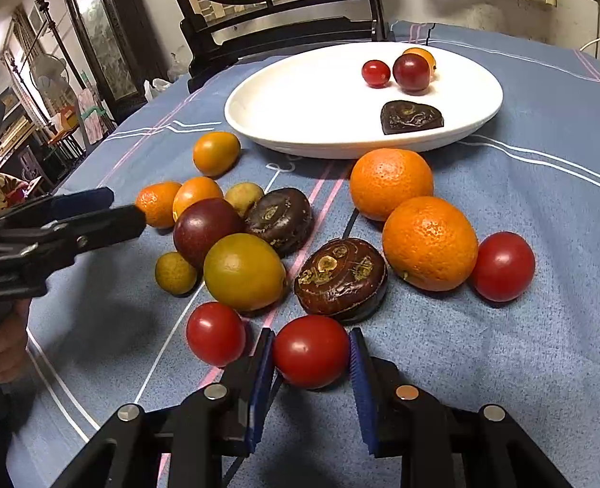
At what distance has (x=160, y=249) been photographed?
0.201 m

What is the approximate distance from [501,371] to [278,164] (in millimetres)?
200

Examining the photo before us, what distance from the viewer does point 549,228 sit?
125 millimetres

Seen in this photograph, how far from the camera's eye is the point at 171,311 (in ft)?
0.530

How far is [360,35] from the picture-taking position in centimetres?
35.7

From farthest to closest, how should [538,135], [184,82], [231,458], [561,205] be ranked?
[184,82], [538,135], [561,205], [231,458]

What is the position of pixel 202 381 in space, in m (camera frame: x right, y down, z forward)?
(-0.049, 0.066, 0.127)

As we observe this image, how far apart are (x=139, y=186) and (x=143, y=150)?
0.322 ft

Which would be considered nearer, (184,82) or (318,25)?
(318,25)

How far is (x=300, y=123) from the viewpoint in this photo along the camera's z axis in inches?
9.76

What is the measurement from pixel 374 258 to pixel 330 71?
0.925ft

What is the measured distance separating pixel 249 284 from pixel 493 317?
0.114 metres

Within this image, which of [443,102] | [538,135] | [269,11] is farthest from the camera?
[269,11]

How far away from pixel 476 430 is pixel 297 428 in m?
0.073

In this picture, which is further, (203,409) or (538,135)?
(538,135)

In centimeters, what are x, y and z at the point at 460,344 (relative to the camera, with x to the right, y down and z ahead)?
(6.9, 4.2, 10.7)

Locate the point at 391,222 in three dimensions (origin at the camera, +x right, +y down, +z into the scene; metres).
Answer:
(0.039, -0.010, 0.122)

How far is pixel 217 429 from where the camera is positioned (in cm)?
6.4

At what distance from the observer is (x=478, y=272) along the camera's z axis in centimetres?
11.0

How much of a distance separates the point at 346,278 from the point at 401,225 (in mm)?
32

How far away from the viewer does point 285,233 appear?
0.155 m

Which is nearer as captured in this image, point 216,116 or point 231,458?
point 231,458

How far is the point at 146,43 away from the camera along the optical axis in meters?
1.150
